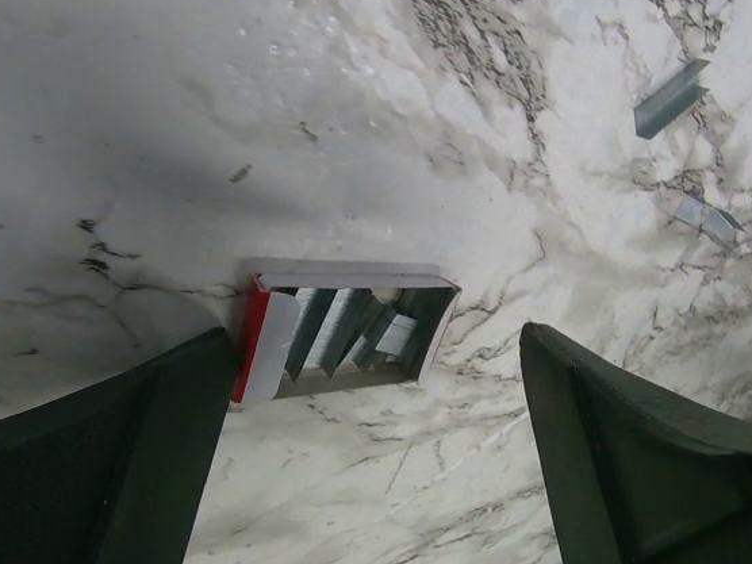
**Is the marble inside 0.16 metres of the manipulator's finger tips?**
yes

